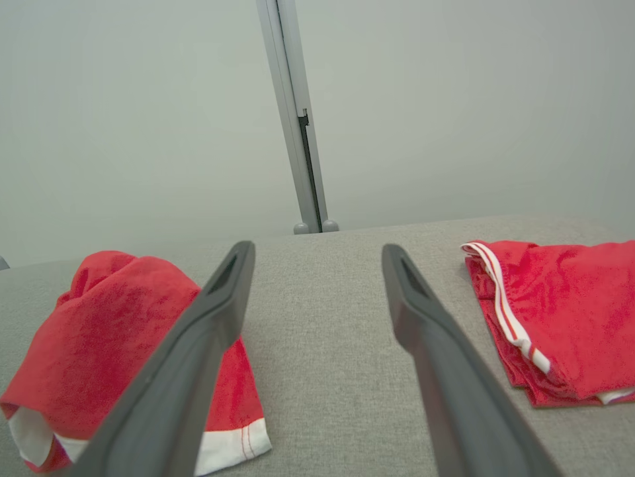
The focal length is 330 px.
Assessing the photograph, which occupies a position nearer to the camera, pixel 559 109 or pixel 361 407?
pixel 361 407

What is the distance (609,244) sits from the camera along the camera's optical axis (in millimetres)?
309

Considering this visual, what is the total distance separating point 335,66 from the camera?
609 mm

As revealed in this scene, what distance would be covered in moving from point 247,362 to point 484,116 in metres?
0.63

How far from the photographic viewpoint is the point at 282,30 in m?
0.59

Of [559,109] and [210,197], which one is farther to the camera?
[210,197]

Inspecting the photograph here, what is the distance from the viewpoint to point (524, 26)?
21.20 inches

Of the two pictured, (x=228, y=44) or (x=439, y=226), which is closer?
(x=439, y=226)

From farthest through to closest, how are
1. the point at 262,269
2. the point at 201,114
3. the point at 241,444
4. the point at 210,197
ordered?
1. the point at 210,197
2. the point at 201,114
3. the point at 262,269
4. the point at 241,444

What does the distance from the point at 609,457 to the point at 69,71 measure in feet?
3.23

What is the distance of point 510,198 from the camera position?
69.3cm

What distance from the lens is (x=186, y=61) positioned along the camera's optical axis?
2.085 ft

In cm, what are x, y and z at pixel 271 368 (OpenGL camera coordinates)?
(-3.8, -10.5, -26.5)

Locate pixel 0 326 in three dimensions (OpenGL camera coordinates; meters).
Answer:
(-0.388, -0.109, -0.385)

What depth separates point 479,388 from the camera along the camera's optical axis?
60 mm

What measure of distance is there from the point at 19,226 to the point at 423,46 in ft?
3.71

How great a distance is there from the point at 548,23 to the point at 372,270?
55.7 centimetres

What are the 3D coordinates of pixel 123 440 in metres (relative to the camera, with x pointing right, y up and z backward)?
(-0.031, -0.033, -0.051)

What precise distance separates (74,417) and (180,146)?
0.65m

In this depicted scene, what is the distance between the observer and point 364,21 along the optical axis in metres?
0.57

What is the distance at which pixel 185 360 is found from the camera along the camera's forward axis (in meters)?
0.07

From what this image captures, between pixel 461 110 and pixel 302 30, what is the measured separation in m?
0.34

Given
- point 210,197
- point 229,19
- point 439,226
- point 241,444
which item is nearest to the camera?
point 241,444
